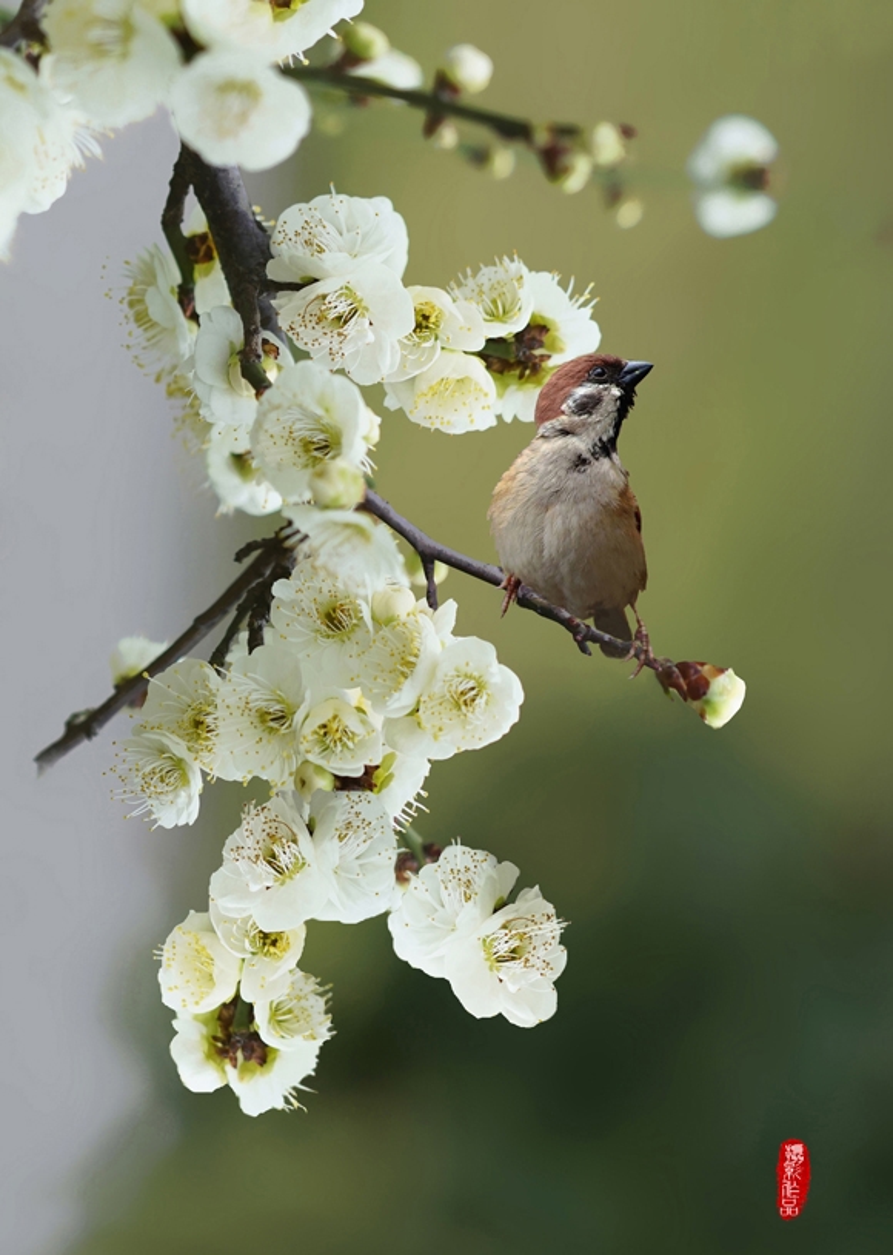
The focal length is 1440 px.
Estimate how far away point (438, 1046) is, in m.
0.457
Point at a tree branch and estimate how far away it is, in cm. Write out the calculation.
Position in the image: (496, 578)
Edges: (361, 507), (665, 670)
Size in the image = √((665 - 361)² + (670 - 507)²) = 345 px
Real size ≈ 9.7 cm
Depth = focal length × real size / size in the image = 1440 × 9.7 / 345 = 40.5 cm
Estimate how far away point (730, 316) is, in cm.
44.5
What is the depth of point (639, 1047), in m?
0.460
